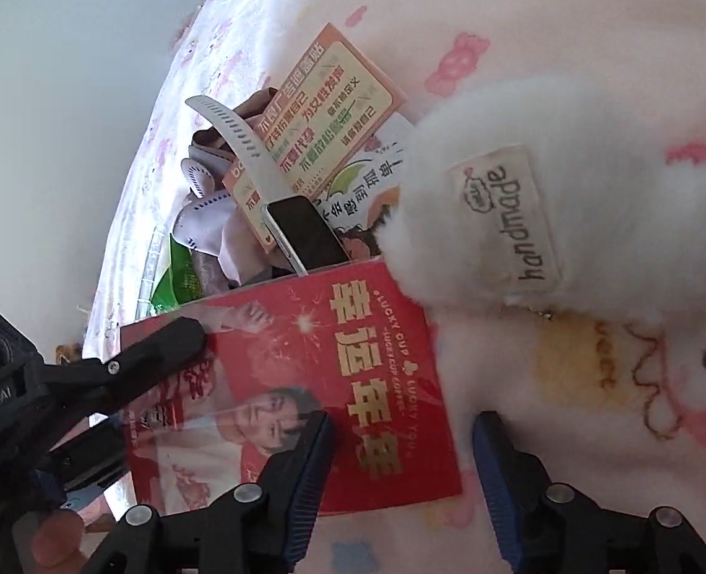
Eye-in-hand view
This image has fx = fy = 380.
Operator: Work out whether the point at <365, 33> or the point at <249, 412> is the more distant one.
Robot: the point at <365, 33>
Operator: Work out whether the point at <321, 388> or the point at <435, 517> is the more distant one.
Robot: the point at <321, 388>
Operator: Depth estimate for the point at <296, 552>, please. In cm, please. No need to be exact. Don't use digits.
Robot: seven centimetres
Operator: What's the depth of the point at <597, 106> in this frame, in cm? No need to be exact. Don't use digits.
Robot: six centimetres
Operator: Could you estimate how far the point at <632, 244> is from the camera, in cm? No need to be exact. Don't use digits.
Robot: six centimetres
